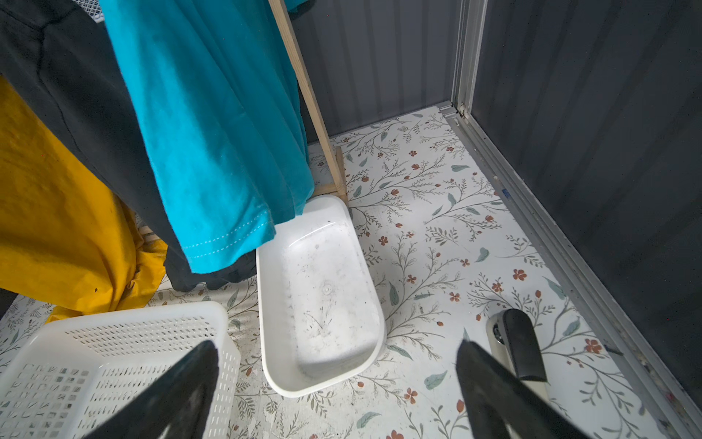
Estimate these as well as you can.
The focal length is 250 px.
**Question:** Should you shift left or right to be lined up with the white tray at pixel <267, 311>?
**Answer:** left

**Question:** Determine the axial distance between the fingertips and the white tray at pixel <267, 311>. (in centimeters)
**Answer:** 19.5 centimeters

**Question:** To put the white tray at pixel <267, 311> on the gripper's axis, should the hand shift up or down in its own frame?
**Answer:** down

